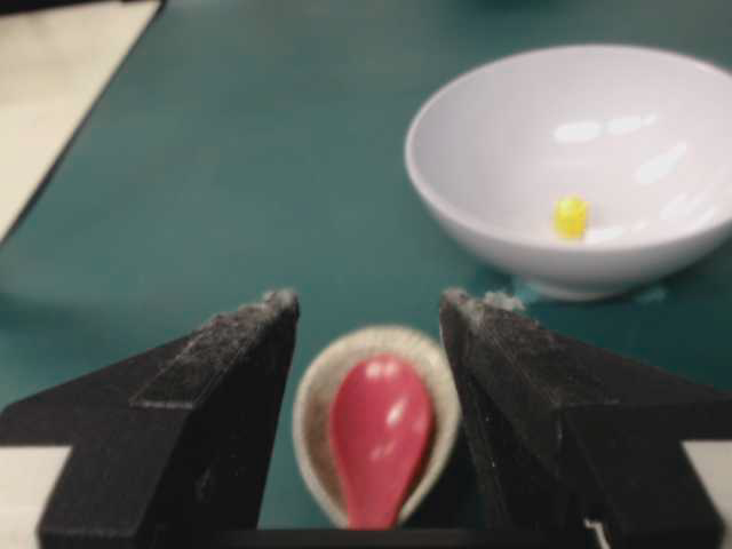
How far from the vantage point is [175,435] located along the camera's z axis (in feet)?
0.292

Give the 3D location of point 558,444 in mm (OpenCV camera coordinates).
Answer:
(25, 20, 95)

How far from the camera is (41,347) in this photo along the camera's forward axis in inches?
14.92

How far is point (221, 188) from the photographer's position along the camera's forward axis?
1.517 feet

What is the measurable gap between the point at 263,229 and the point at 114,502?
351 mm

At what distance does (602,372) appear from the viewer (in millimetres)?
102

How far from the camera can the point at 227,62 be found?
601 mm

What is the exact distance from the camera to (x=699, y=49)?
0.496 m

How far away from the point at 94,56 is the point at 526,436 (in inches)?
25.32

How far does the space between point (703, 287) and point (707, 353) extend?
0.041 m

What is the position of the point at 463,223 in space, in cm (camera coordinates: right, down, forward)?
(4.0, -2.4, 29.2)

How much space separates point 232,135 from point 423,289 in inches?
8.45

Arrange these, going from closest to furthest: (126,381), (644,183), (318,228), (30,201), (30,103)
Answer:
(126,381) → (644,183) → (318,228) → (30,201) → (30,103)

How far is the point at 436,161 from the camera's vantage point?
36.0 centimetres

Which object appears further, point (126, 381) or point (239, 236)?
point (239, 236)

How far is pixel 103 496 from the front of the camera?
7.8 cm

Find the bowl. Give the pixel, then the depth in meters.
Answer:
(458, 173), 0.373 meters

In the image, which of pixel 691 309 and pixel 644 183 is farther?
pixel 644 183

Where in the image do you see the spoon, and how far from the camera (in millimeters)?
[378, 442], 283 millimeters
